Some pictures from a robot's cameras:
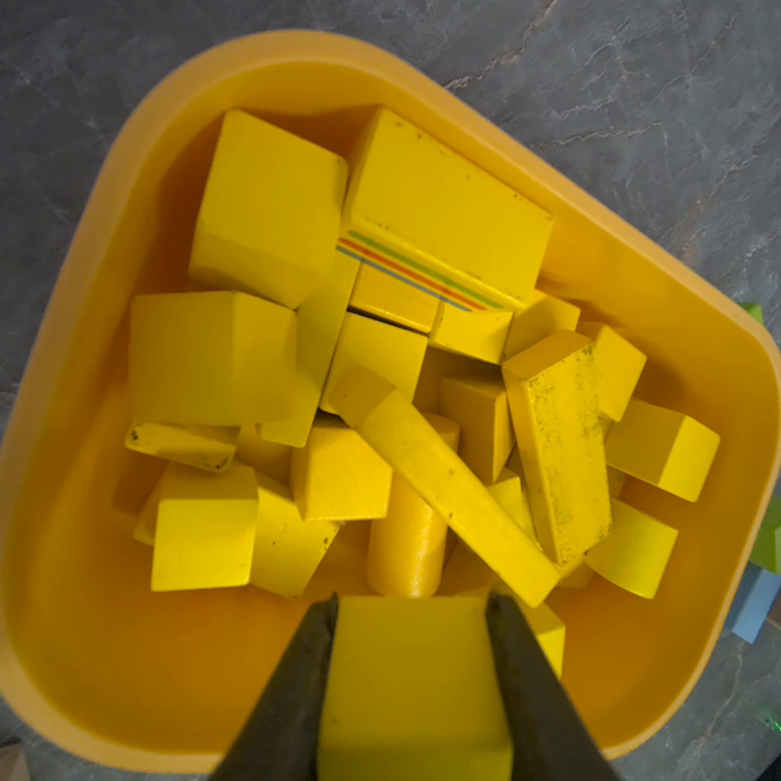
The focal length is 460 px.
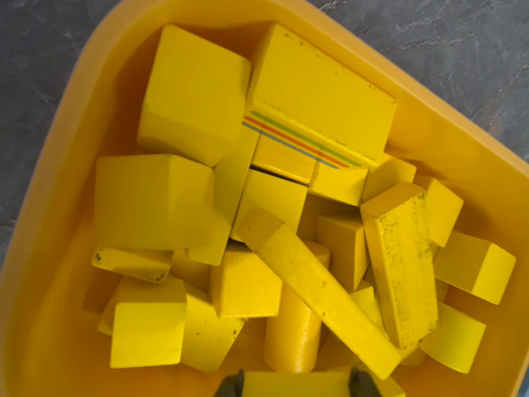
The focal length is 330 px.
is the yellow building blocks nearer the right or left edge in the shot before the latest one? left
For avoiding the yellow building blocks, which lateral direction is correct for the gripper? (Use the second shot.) right
